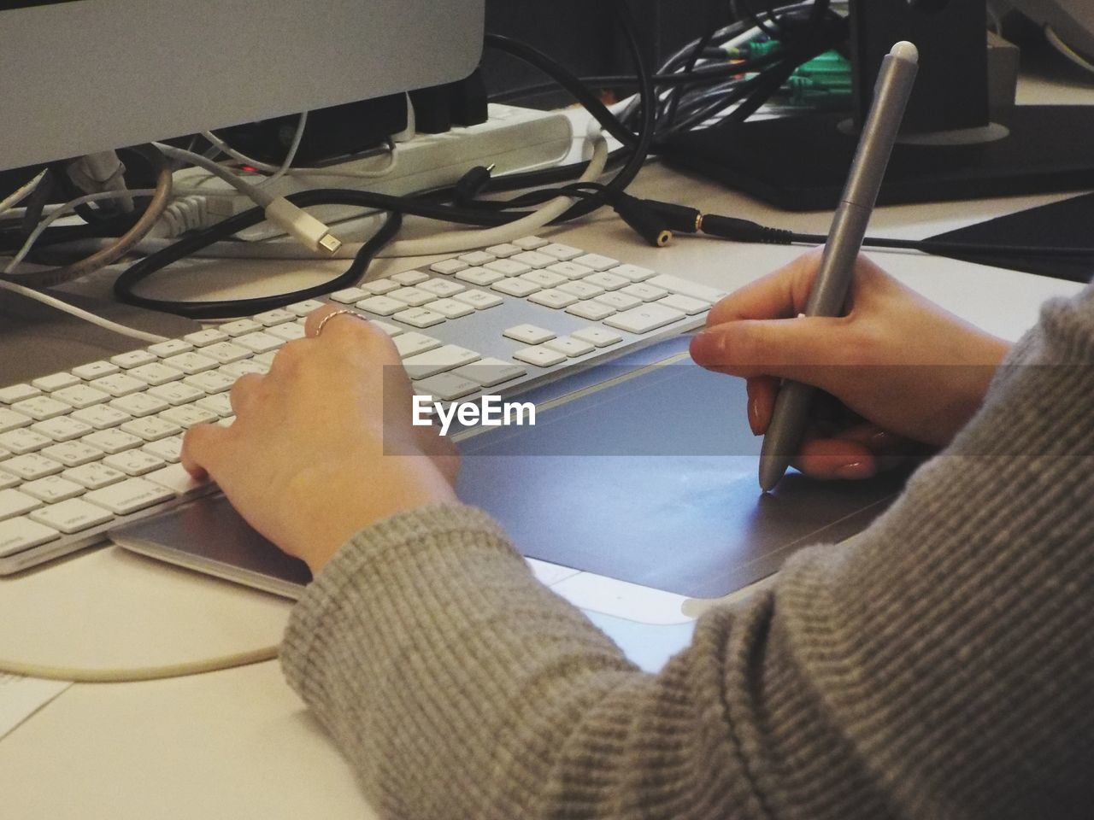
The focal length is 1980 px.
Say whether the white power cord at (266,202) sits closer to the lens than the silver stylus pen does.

Nope.

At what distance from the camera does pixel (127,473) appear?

66.7 cm.

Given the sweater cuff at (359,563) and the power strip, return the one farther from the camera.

The power strip.

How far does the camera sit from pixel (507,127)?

103.7 cm.

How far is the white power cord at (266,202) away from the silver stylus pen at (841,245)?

31.3 cm.

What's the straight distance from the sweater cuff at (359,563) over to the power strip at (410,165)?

44.1 cm.

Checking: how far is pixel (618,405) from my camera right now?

72.0 cm.

